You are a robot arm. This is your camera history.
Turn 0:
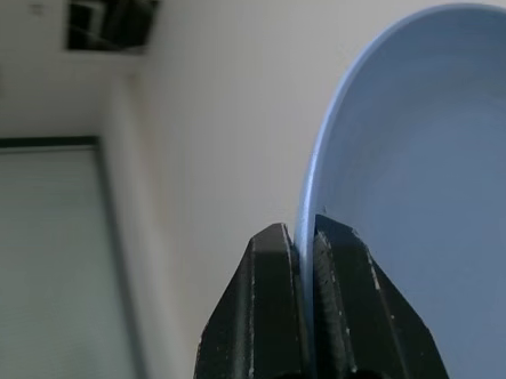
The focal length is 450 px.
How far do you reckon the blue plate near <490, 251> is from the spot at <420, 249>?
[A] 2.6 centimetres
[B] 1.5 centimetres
A

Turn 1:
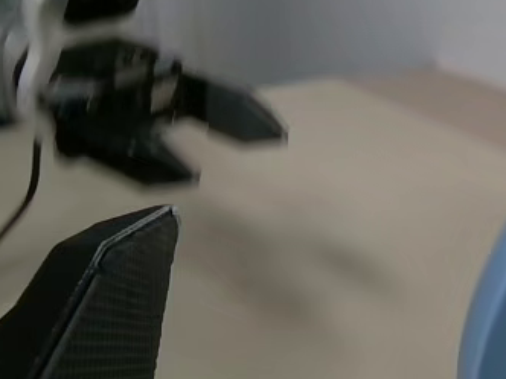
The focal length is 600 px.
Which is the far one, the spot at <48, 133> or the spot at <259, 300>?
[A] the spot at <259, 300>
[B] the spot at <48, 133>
A

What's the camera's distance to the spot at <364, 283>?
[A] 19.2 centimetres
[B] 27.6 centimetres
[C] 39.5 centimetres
C

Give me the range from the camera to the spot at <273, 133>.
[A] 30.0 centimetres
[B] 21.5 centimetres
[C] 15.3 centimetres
A

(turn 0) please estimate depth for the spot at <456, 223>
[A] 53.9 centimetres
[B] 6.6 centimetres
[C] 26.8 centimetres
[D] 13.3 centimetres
D

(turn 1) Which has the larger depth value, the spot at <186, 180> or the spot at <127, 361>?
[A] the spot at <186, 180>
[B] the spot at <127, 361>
A

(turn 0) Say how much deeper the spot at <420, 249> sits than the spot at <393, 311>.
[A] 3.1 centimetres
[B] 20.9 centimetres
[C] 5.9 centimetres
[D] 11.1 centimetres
C

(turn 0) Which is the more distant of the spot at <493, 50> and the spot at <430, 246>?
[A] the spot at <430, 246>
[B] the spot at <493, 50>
B

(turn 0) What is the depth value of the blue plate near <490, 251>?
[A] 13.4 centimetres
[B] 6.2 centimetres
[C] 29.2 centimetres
A

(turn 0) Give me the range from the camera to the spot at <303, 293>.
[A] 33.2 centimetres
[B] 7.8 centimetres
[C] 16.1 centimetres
B

